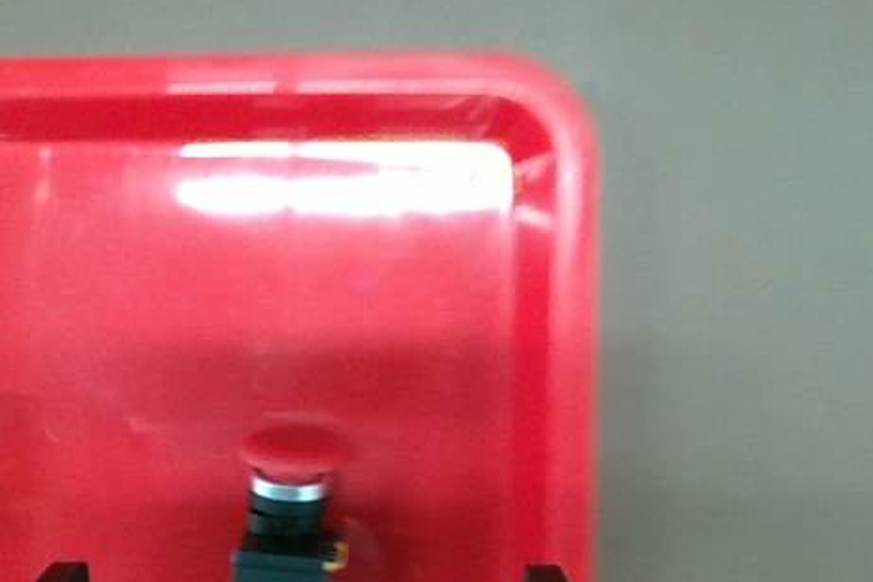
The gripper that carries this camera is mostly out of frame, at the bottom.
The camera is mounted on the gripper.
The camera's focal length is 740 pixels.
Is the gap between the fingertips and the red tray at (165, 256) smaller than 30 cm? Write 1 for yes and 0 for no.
1
